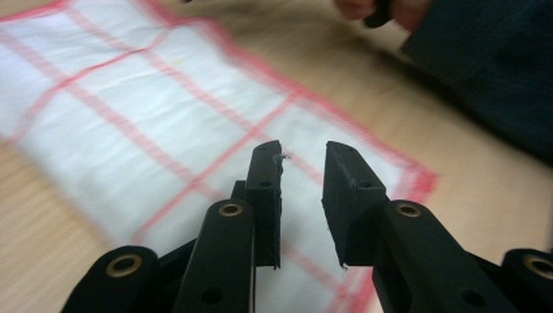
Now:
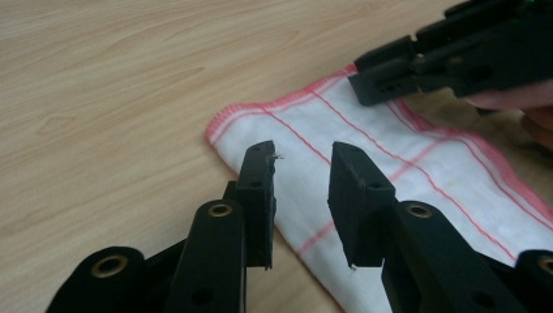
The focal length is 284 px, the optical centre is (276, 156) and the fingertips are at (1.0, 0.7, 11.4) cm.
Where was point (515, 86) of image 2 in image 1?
out of view
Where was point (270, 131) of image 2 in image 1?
out of view
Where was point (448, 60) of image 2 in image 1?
out of view
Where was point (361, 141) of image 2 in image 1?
[91, 42]
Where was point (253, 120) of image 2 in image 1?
out of view
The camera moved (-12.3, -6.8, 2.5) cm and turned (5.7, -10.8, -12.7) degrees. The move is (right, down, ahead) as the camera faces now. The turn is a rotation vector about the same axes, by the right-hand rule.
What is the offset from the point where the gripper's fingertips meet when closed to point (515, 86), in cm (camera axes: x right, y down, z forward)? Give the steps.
Match in image 1: out of view, so can't triangulate
Depth ≈ 13.2 cm
Right of the camera = (x - centre x) · depth / focal length = (515 - 276) · 13.2 / 284 = 11.1 cm
Down from the camera = (y - centre y) · depth / focal length = (86 - 156) · 13.2 / 284 = -3.3 cm
From the fingertips = (right, down, depth) - fingertips = (11.1, -3.3, 13.2) - (1.0, 0.7, 11.4) = (10.1, -4.0, 1.8) cm
Between the fingers? no
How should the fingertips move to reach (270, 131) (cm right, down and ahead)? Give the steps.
Match in image 1: out of view, so can't triangulate
Depth ≈ 16.6 cm
Right of the camera = (x - centre x) · depth / focal length = (270 - 276) · 16.6 / 284 = -0.4 cm
Down from the camera = (y - centre y) · depth / focal length = (131 - 156) · 16.6 / 284 = -1.5 cm
From the fingertips = (right, down, depth) - fingertips = (-0.4, -1.5, 16.6) - (1.0, 0.7, 11.4) = (-1.4, -2.2, 5.2) cm
Between the fingers? no
